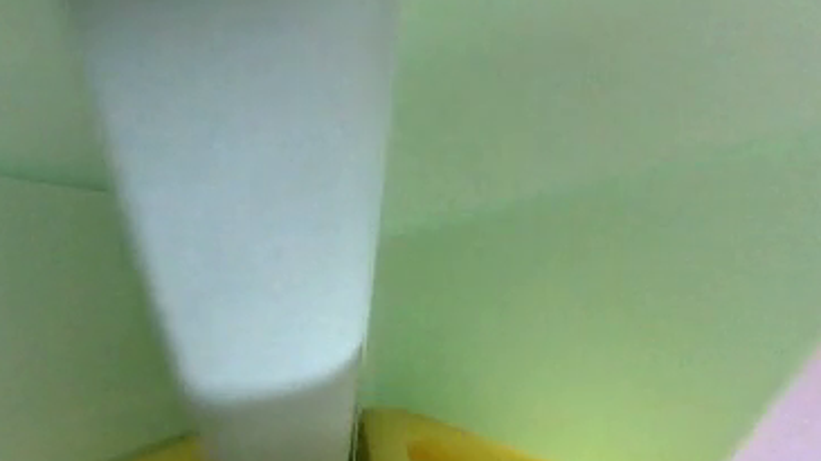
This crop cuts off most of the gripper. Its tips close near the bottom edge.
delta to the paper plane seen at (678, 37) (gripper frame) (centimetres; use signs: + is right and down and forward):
4, -4, 2
